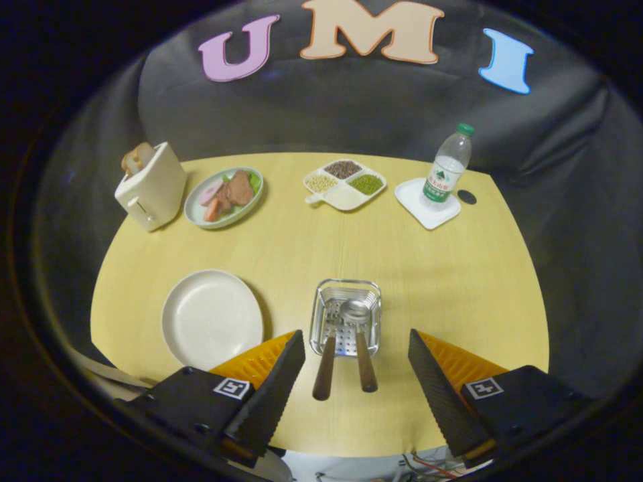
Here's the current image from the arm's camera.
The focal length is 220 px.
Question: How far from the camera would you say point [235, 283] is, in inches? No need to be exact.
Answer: 14

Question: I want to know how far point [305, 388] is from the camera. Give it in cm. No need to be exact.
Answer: 27

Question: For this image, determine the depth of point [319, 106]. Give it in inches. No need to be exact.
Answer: 21

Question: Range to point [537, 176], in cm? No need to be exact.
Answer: 41

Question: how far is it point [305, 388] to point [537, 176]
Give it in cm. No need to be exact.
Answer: 89

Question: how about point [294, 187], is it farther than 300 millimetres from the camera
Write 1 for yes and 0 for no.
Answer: 1

